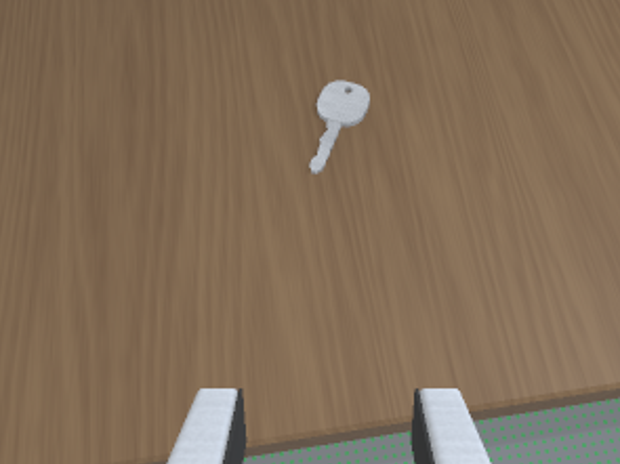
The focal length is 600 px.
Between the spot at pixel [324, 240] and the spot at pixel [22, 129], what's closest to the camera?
the spot at pixel [324, 240]
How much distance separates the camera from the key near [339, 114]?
about 29.1 cm
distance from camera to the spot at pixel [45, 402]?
about 23.8 cm
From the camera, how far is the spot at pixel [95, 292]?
about 25.9 cm
